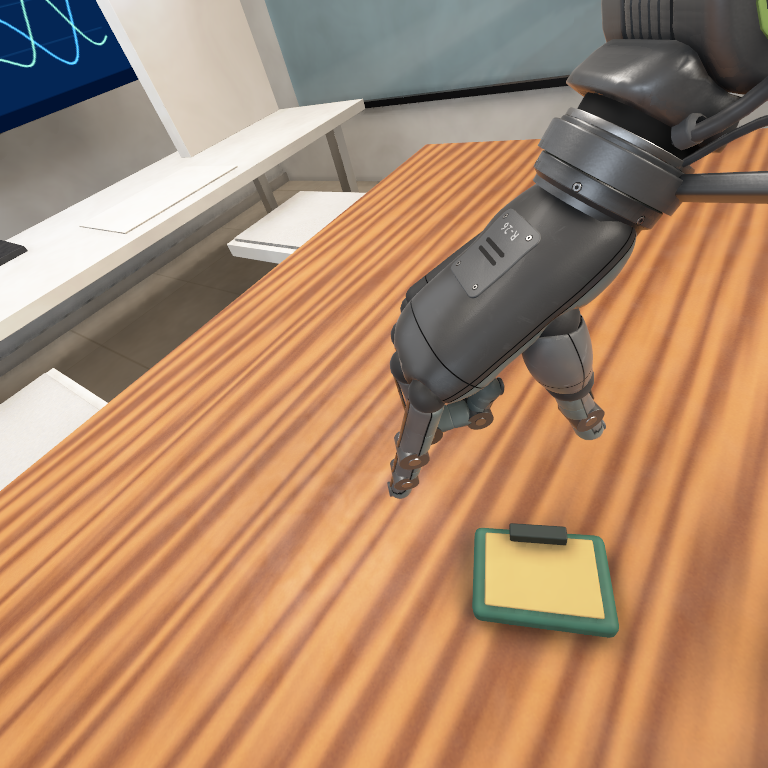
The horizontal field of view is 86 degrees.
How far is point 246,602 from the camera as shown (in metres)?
0.486

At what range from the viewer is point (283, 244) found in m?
1.658

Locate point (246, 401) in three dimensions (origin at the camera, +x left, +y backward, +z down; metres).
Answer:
(0.245, -0.734, 0.031)

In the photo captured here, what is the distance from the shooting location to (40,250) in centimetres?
175.2

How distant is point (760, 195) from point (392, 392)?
545mm

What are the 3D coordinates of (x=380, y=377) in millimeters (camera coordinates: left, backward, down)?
(6, -695, -11)

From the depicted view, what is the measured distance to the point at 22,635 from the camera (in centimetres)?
52.4

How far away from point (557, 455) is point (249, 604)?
41.5 centimetres

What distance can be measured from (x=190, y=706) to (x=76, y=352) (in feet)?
9.226

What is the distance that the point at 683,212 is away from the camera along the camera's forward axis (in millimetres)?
814

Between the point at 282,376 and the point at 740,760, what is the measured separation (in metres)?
0.706

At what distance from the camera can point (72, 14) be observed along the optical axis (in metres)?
1.934

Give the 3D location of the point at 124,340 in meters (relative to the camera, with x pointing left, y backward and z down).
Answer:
(1.602, -2.539, -0.269)

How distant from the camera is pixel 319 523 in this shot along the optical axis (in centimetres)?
53.4

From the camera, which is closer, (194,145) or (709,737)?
(709,737)

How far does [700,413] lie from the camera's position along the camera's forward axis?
1.687 feet

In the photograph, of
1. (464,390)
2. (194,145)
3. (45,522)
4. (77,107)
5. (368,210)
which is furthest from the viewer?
(77,107)

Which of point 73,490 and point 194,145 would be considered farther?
point 194,145

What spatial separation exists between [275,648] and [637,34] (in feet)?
1.806

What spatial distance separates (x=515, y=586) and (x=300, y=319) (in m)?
0.656

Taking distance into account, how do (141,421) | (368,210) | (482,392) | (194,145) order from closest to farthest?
(482,392) → (141,421) → (368,210) → (194,145)

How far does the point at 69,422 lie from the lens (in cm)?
116.8

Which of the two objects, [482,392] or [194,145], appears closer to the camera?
[482,392]
